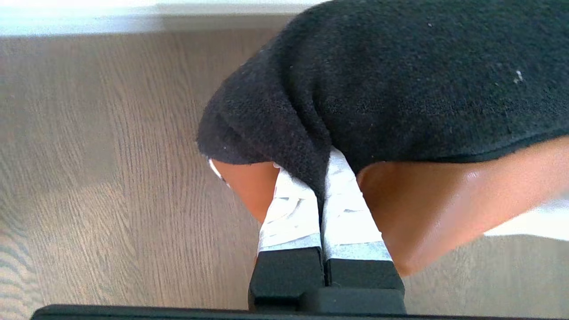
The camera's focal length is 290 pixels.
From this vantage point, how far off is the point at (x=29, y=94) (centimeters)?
Roughly 37.4 centimeters from the viewpoint.
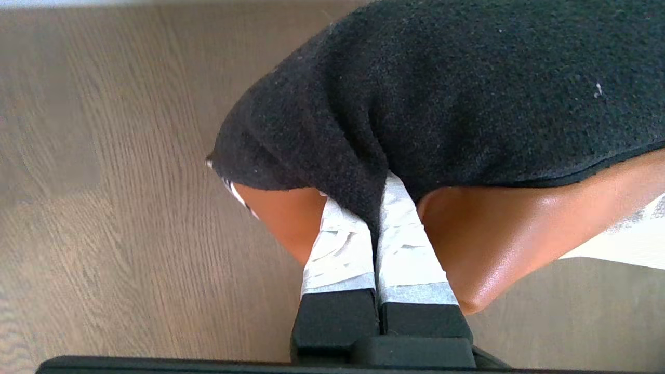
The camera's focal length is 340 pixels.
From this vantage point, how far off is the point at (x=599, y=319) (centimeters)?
Roughly 92.3 centimeters from the viewpoint.
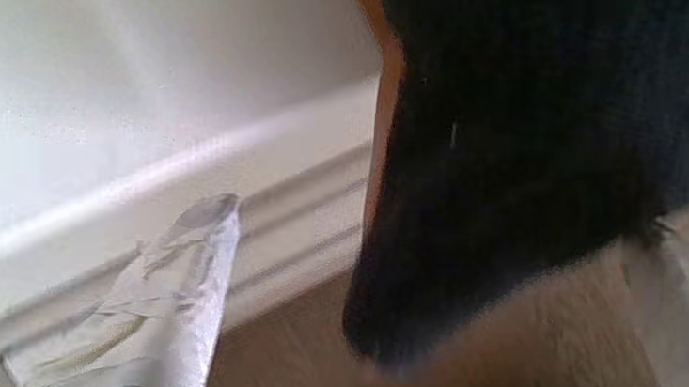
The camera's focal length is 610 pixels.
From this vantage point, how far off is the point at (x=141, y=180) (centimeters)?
Roughly 55.3 centimeters from the viewpoint.
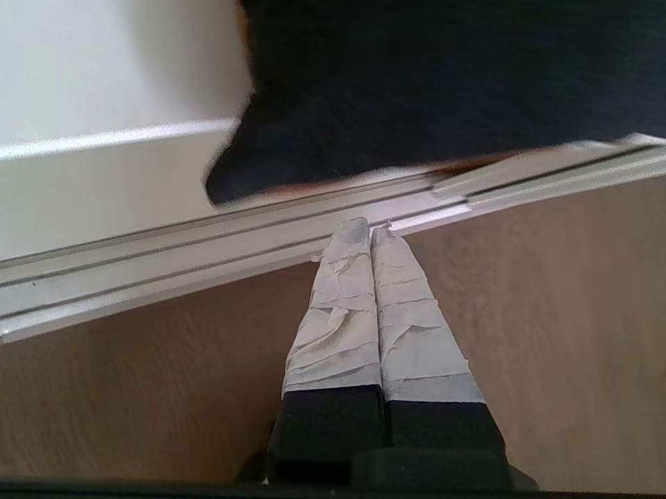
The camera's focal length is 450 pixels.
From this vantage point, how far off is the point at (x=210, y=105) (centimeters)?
Roughly 23.2 centimeters from the viewpoint.
